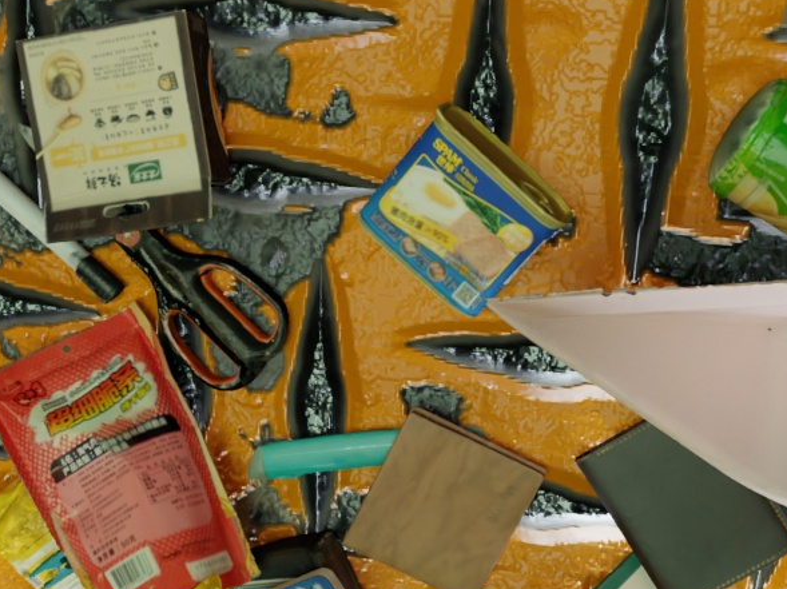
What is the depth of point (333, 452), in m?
0.823
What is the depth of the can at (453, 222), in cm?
73.5
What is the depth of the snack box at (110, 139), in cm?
76.3
